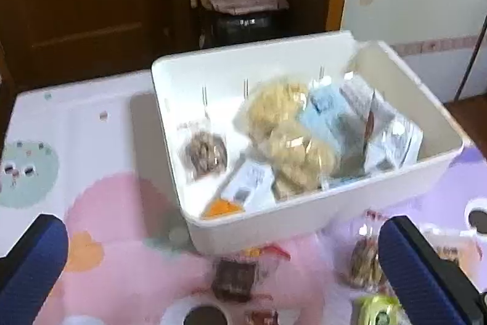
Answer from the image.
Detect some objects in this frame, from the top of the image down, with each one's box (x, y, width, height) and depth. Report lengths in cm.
- white plastic bin: [152, 31, 312, 224], 51.4 cm
- clear plastic food bag: [234, 78, 75, 67], 47.9 cm
- clear plastic food bag: [181, 118, 47, 64], 43.8 cm
- clear plastic food bag: [260, 120, 78, 72], 39.8 cm
- clear plastic food bag: [211, 244, 80, 59], 33.5 cm

